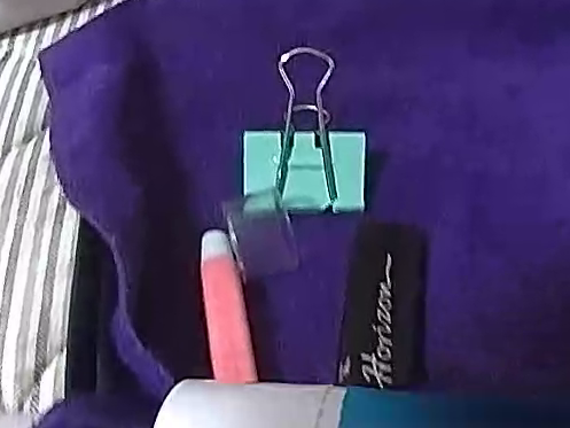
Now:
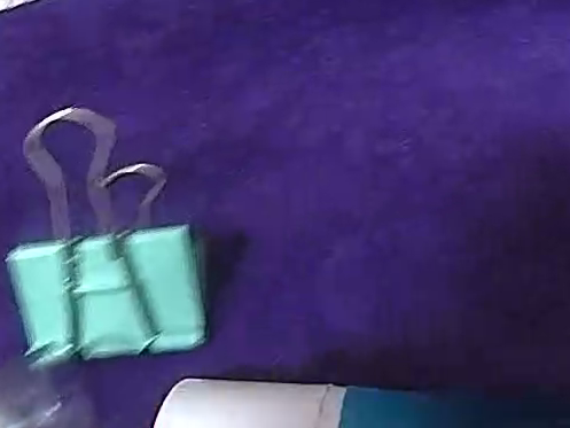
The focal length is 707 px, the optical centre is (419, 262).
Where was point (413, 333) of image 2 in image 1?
[495, 220]
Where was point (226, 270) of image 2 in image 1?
[374, 173]
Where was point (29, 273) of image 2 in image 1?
[252, 148]
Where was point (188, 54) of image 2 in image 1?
[351, 39]
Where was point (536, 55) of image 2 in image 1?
out of view
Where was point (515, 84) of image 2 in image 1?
[560, 90]
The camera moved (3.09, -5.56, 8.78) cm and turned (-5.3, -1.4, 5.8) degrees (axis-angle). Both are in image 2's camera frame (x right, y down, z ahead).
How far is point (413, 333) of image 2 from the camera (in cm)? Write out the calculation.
In image 1: (495, 220)
Lens distortion: small
Without the rotation = (495, 220) rotated by (5.3, 1.4, -5.8) degrees = (505, 145)
Parallax in y = 145 - 333 = -188 px
Pixels from centre = 145 - 262 = -117 px
Depth = (focal length * move down - pixels from centre * move ahead) / parallax = (707 * (-5.56) - (-117) * 8.78) / (-188) = (-3930.92 - (-1027.26)) / (-188) = -2903.66 / (-188) = 15.4 cm
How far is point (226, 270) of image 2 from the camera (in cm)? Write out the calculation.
In image 1: (374, 173)
Lens distortion: small
Without the rotation = (374, 173) rotated by (5.3, 1.4, -5.8) degrees = (379, 110)
Parallax in y = 110 - 270 = -160 px
Pixels from centre = 110 - 262 = -152 px
Depth = (focal length * move down - pixels from centre * move ahead) / parallax = (707 * (-5.56) - (-152) * 8.78) / (-160) = (-3930.92 - (-1334.56)) / (-160) = -2596.36 / (-160) = 16.2 cm
